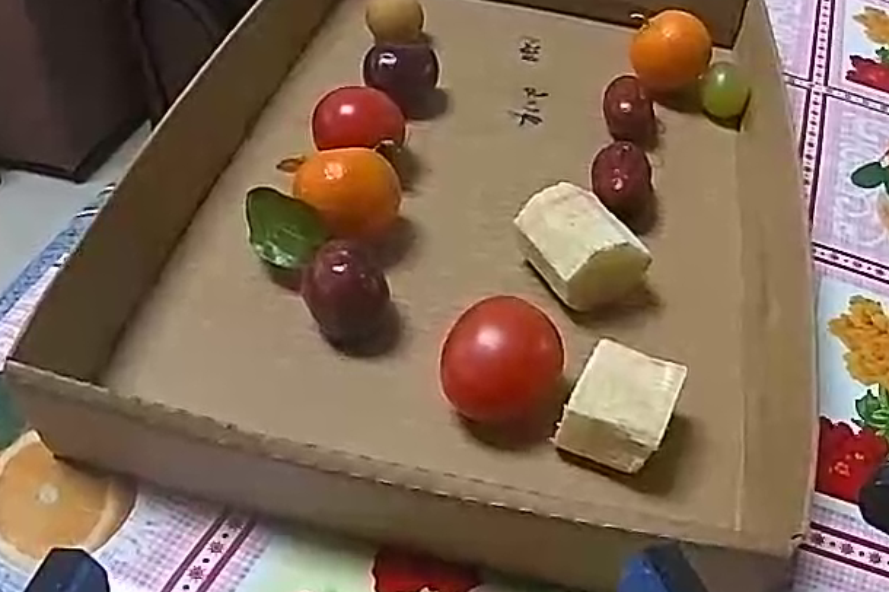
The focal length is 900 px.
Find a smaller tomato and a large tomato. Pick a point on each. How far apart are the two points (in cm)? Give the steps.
Smaller tomato: at (357, 118), depth ≈ 29.1 cm
Large tomato: at (503, 362), depth ≈ 22.2 cm
Gap in the image plane ≈ 8.6 cm
Depth gap = 29.1 - 22.2 = 6.9 cm
Straight-line distance = √(gap in the image plane² + depth gap²) = √(8.6² + 6.9²) = 11.0 cm
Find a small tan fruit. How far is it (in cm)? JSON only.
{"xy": [394, 12], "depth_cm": 35.4}
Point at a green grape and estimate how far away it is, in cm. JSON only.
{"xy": [725, 89], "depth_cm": 32.5}
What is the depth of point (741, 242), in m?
0.283
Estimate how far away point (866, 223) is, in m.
0.296
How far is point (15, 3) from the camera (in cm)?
125.7
